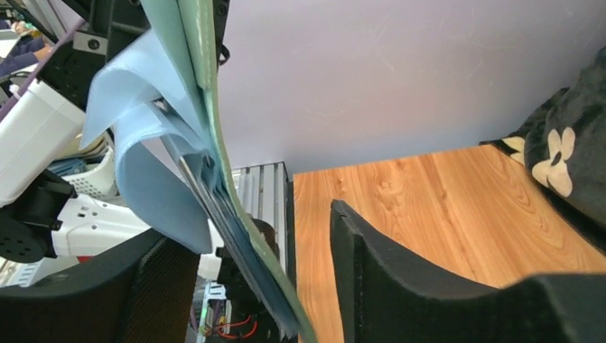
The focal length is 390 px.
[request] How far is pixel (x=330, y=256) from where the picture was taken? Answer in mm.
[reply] 611
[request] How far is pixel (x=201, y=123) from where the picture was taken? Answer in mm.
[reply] 88
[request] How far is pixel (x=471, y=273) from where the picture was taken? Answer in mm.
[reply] 553
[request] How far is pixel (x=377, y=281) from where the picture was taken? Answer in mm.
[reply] 83
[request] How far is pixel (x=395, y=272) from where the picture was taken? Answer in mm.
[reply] 81
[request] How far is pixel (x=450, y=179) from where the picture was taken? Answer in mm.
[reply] 692
